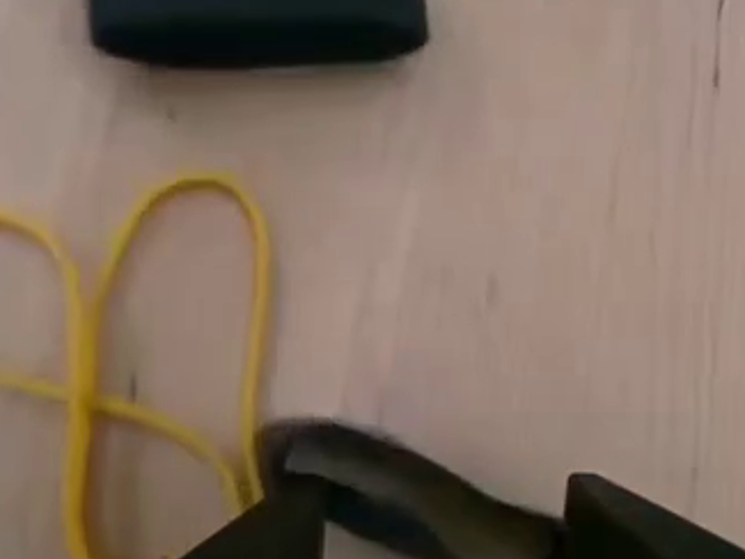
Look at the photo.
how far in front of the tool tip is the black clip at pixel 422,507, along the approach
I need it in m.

0.006 metres

